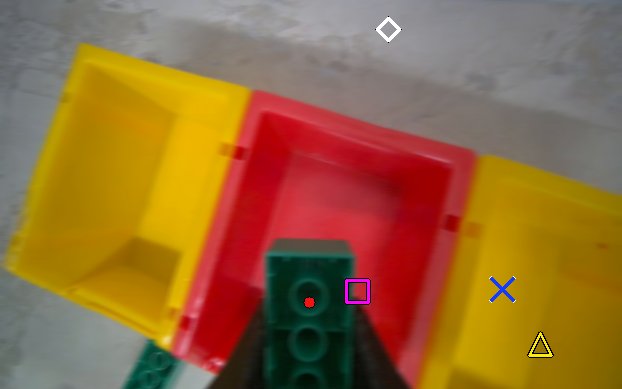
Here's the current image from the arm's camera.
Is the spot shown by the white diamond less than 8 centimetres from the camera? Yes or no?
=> no
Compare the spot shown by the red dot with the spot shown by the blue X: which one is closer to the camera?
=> the spot shown by the red dot
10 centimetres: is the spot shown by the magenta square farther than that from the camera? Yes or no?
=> yes
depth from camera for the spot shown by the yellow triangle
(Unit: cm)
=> around 15.9 centimetres
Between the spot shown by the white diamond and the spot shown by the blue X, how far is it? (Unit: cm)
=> around 21.9 centimetres
